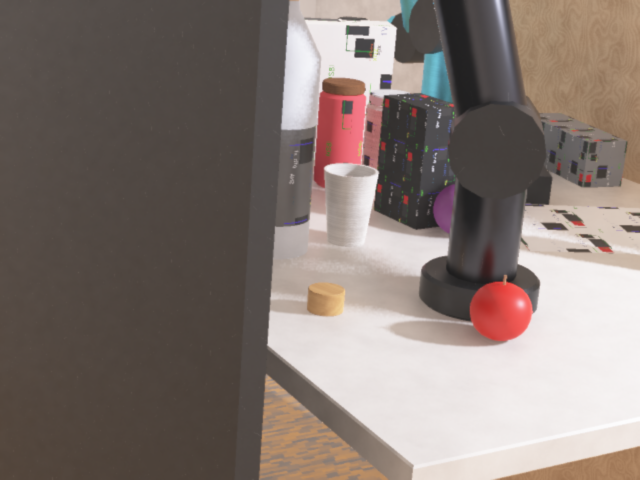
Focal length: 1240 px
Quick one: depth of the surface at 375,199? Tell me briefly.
The scene depth at the surface at 375,199 is 1.66 metres.
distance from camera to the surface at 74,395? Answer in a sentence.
The surface at 74,395 lies at roughly 1.20 metres from the camera.
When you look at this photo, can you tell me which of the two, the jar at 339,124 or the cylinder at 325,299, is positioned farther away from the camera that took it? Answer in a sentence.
Measured from the camera, the farther of the jar at 339,124 and the cylinder at 325,299 is the jar.
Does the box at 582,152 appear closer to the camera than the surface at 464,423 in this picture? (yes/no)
no
